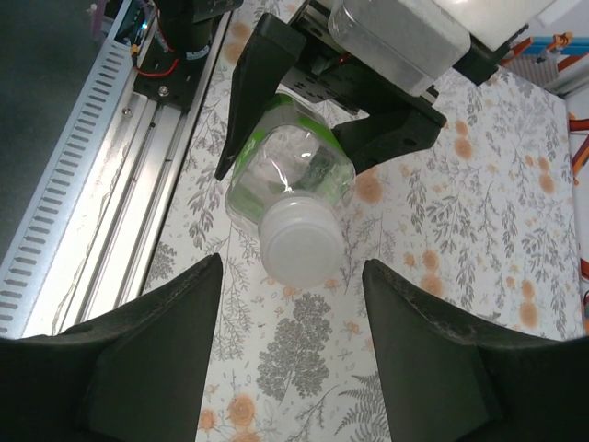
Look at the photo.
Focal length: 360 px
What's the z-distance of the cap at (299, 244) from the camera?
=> The cap at (299, 244) sits about 137mm away.
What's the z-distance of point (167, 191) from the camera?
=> Point (167, 191) sits about 427mm away.
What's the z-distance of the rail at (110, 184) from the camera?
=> The rail at (110, 184) sits about 406mm away.
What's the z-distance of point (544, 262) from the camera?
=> Point (544, 262) sits about 627mm away.
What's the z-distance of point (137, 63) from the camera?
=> Point (137, 63) sits about 447mm away.
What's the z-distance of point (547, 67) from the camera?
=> Point (547, 67) sits about 789mm away.
